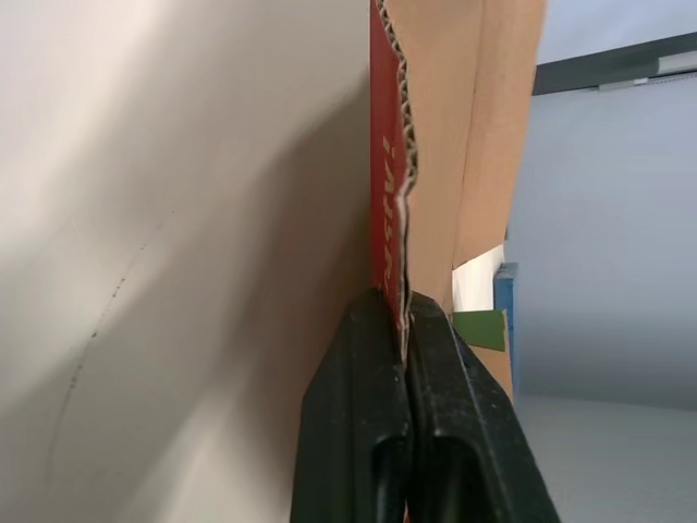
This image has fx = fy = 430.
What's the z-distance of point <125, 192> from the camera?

Approximately 0.082m

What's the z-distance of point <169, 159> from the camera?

Approximately 0.089m

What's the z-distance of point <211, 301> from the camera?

Approximately 0.097m

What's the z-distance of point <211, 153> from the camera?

Approximately 0.098m

